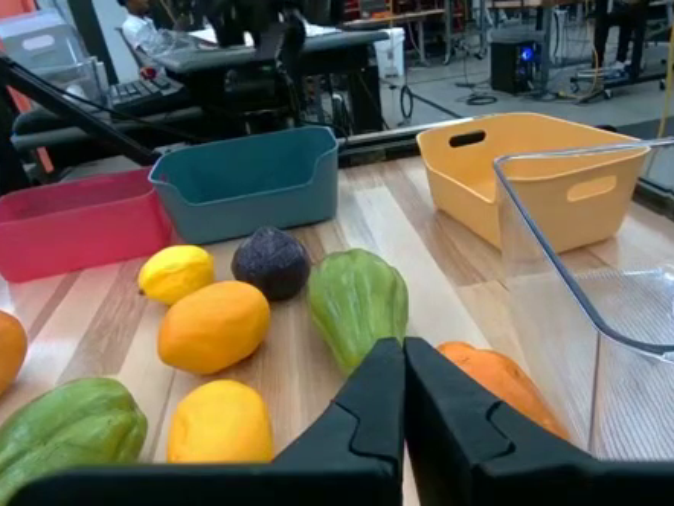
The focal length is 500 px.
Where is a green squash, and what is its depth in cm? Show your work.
Location: (356, 287)
Edges: (318, 326), (401, 279)
Span in the image = sqrt((401 - 318)^2 + (326 - 279)^2) = 95 px
Real span ≈ 6.5 cm
Depth = focal length * real span / span in the image = 500 * 6.5 / 95 = 34.2 cm
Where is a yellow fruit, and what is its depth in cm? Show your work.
Location: (220, 433)
Edges: (173, 421), (269, 421)
Span in the image = 269 - 173 = 96 px
Real span ≈ 4.8 cm
Depth = focal length * real span / span in the image = 500 * 4.8 / 96 = 25.0 cm
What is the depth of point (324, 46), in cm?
103.6
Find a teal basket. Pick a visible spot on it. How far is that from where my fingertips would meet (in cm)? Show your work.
Where the fingertips would meet: at (402, 365), depth ≈ 10.9 cm
Teal basket: at (247, 197), depth ≈ 51.8 cm
Ahead = object depth - fingertip depth = 51.8 - 10.9 = 40.9 cm
Right of the fingertips ≈ -12.1 cm
Down from the fingertips ≈ -10.5 cm
Straight-line distance = sqrt(ahead^2 + right^2 + down^2) = sqrt(40.9^2 + (-12.1)^2 + (-10.5)^2) = 43.9 cm
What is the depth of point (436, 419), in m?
0.075
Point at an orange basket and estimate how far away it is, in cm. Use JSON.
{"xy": [577, 189], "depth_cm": 39.2}
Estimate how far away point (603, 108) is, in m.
4.016
